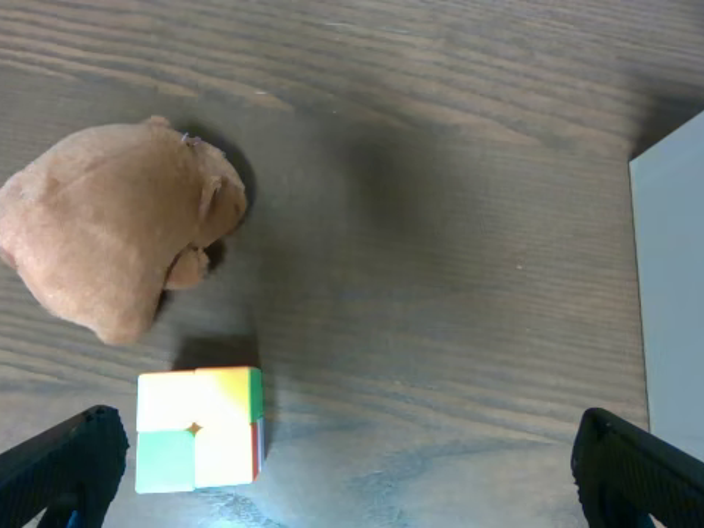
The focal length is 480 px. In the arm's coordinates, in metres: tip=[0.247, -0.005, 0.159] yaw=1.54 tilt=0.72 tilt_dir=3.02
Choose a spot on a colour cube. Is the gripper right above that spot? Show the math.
Colour cube: pixel (200, 426)
Spot straight below the gripper: (316, 408)
Gap right in the picture: about -0.051 m
Gap up in the picture: about -0.006 m
Picture right, in the arm's axes = (cos(yaw), sin(yaw)) = (cos(1.54), sin(1.54)) = (0.031, 1.000)
Picture up, in the arm's axes = (-sin(yaw), cos(yaw)) = (-1.000, 0.031)
Move = gap right * picture right + gap up * picture up = -0.051 * (0.031, 1.000) + (-0.006) * (-1.000, 0.031) = (0.004, -0.051) m
New position = tip + move = (0.247, -0.005) + (0.004, -0.051) = (0.251, -0.056) m
Distance to move = sqrt(0.004^2 + (-0.051)^2) = 0.051 m
Lined up (within 0.02 m)? 0.051 >= 0.02, so no
